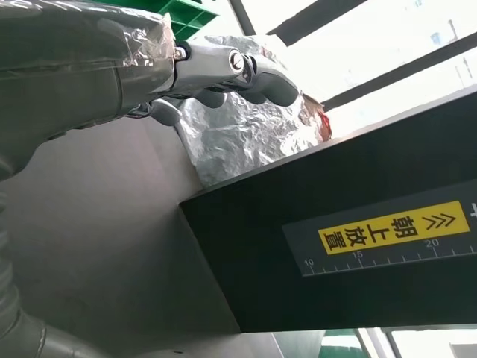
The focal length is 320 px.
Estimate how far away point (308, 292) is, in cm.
27.2
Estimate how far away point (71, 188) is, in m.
0.231
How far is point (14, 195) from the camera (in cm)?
19.8
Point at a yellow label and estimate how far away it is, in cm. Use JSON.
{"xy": [438, 220], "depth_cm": 20.7}
